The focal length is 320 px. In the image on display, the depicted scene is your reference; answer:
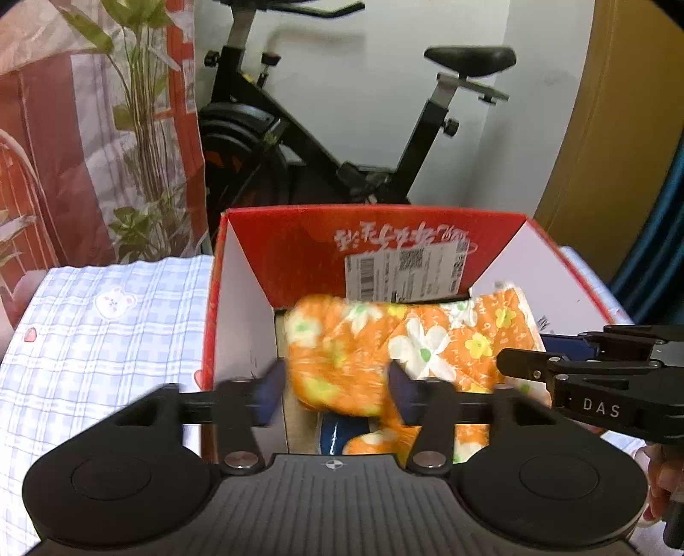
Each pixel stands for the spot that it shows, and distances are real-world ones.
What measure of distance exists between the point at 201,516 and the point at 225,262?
18.3cm

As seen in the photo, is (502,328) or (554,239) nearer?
(502,328)

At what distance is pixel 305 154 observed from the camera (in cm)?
87.2

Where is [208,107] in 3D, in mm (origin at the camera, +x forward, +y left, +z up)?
(767, 370, 532)

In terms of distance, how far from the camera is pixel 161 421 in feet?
0.232

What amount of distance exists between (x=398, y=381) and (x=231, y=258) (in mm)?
159

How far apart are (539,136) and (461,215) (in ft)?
2.149

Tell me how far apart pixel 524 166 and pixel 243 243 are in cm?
83.4

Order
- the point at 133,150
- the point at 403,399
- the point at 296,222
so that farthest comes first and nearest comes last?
the point at 133,150, the point at 296,222, the point at 403,399

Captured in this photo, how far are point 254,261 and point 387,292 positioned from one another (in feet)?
0.454

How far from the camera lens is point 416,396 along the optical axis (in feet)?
0.320

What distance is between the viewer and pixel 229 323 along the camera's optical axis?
0.187m

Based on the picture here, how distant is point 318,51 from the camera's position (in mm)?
864

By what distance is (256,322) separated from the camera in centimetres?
24.5

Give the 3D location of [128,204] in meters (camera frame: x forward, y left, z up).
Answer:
(0.541, 0.426, 0.176)

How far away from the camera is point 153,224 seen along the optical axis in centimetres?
63.9

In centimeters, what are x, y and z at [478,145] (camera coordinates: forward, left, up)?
(102.1, -53.4, 54.1)

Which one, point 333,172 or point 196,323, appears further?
point 333,172

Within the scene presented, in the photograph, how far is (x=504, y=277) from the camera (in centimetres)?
30.9

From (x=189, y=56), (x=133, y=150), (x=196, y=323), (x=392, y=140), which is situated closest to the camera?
(x=196, y=323)

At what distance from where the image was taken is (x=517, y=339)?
207 mm

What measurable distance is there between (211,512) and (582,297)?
305 mm

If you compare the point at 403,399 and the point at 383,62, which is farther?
the point at 383,62
